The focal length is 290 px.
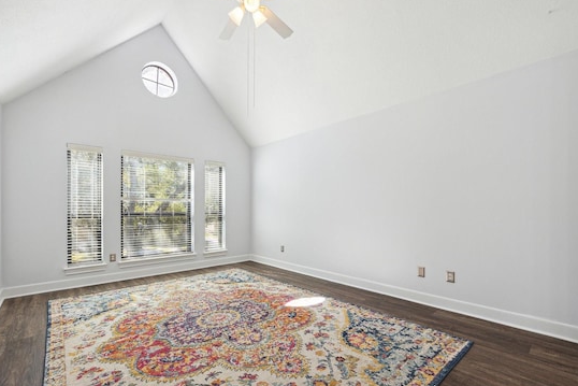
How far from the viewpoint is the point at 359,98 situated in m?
3.99

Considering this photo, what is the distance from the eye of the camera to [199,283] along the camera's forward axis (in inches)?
163

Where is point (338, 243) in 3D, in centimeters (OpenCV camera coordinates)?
(76, 78, 443)

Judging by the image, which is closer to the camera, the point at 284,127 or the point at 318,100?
the point at 318,100

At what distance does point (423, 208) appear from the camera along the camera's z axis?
11.5 ft

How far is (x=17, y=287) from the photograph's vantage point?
3.51 meters

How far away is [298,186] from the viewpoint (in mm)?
5116

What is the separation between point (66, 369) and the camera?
190 cm

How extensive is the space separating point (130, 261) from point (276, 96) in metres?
3.53

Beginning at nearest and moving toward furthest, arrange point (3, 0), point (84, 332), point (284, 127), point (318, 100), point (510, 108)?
point (3, 0) → point (84, 332) → point (510, 108) → point (318, 100) → point (284, 127)

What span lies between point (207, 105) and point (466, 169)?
14.4 feet

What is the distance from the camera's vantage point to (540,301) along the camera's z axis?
8.81 ft

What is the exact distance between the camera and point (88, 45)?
360 centimetres

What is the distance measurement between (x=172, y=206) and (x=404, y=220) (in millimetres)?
3758

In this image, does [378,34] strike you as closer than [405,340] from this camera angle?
No

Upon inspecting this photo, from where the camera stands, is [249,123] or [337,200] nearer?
[337,200]

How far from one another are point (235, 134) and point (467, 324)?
490cm

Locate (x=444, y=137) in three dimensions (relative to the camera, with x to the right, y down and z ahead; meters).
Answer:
(1.77, -0.63, 3.39)

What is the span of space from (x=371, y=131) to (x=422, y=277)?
202cm

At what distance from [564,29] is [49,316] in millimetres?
5503

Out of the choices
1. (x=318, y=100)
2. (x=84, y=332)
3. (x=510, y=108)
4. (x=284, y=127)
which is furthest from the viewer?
(x=284, y=127)

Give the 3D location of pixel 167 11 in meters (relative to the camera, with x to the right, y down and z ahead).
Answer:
(-1.90, -2.81, 4.50)

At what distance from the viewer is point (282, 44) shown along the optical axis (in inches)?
156
